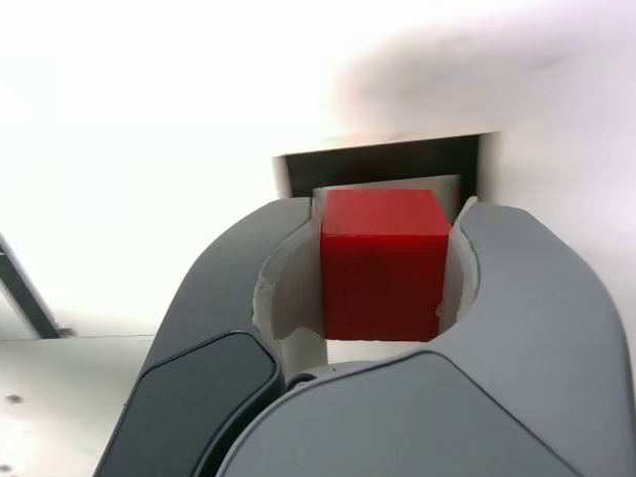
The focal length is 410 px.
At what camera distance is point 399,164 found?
188mm

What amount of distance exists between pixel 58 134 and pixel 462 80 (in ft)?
0.62

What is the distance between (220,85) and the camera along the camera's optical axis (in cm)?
17.7

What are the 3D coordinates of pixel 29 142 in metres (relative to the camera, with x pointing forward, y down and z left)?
(0.198, -0.047, 0.143)

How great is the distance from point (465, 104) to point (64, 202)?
8.13 inches

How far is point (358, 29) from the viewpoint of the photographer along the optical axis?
16.1cm

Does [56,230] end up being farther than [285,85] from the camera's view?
Yes

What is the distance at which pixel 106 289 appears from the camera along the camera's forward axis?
0.800 ft

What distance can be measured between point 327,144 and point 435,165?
0.166ft

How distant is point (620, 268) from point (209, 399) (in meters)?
0.23

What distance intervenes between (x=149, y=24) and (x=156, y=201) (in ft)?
0.27

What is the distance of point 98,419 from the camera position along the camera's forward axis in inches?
12.46

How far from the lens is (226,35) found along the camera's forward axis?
166 mm

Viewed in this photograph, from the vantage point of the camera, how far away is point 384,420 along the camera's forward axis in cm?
5.5

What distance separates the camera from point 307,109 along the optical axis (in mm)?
179

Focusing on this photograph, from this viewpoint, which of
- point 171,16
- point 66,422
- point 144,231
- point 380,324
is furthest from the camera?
point 66,422

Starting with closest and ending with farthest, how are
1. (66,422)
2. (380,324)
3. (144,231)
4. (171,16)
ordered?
(380,324) < (171,16) < (144,231) < (66,422)

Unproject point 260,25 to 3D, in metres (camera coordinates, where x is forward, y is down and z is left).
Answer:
(0.163, -0.086, 0.023)

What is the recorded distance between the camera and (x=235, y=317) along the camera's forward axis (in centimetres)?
7.9

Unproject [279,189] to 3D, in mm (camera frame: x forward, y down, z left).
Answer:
(200, -24, 19)

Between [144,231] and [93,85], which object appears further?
[144,231]

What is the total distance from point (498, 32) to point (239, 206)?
13.7cm
